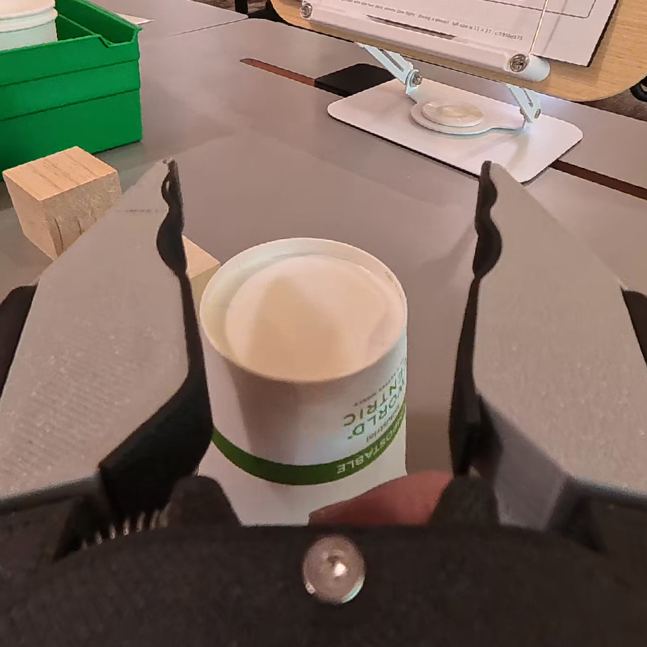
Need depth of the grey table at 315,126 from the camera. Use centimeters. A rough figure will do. The grey table at 315,126 has a depth from the camera of 49 centimeters.
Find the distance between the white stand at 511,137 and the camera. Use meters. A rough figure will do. Relative to the camera, the white stand at 511,137 sits at a depth of 0.48 meters.
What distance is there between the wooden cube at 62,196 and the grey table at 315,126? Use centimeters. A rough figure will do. Measured in 3D, the distance from the wooden cube at 62,196 to the grey table at 315,126 is 27 centimeters.
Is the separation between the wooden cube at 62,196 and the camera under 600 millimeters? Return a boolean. True
